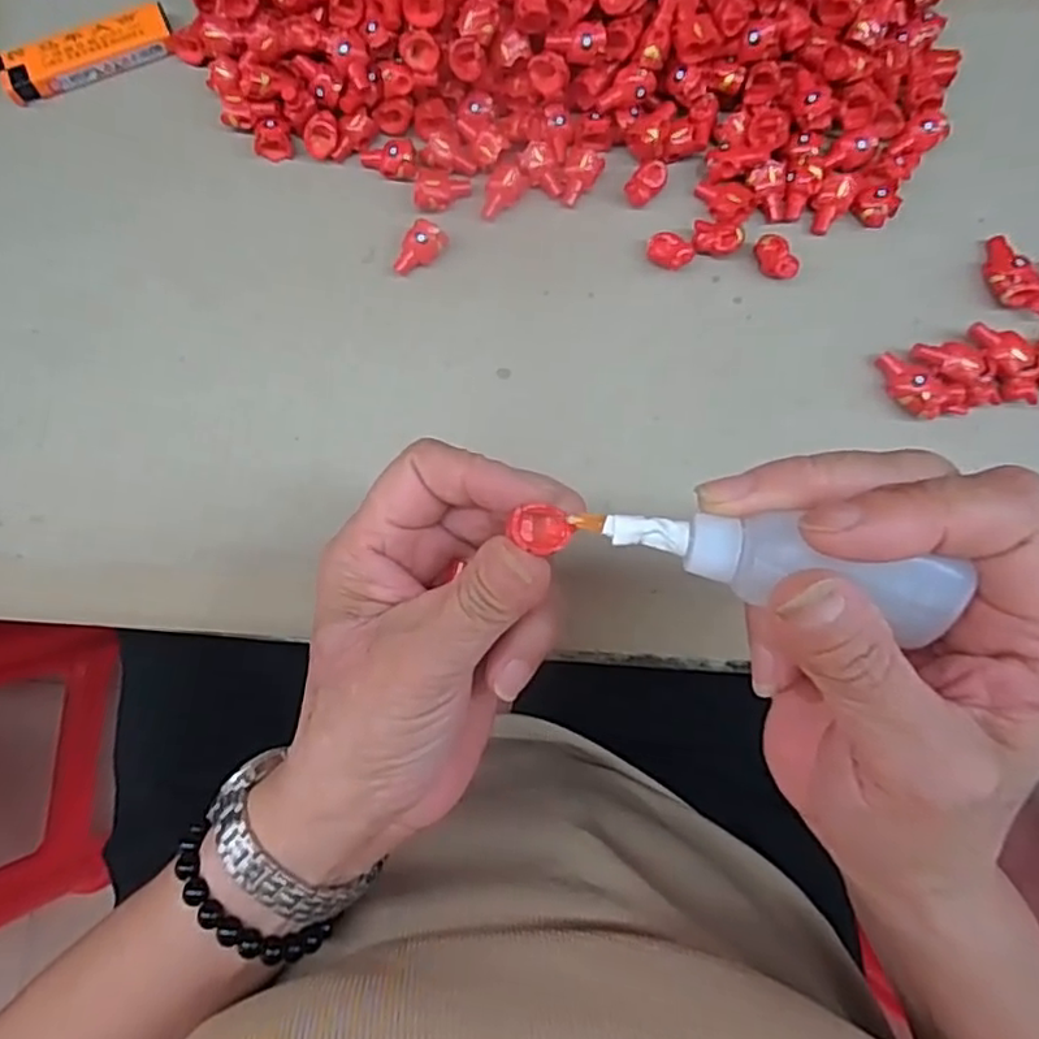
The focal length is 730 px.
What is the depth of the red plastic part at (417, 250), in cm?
32.5
